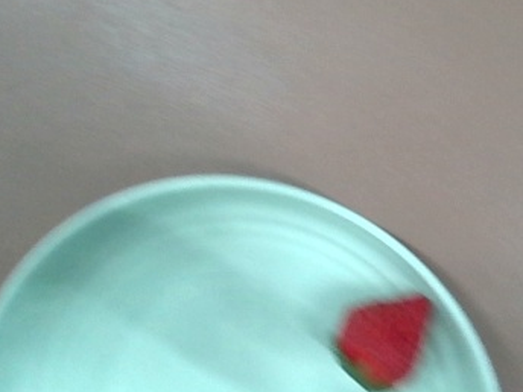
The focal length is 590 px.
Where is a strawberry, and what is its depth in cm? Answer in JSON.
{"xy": [383, 333], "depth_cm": 20.1}
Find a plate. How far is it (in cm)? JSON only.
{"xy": [195, 290], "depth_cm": 22.8}
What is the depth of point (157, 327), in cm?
23.1
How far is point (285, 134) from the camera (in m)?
0.23
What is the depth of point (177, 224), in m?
0.22
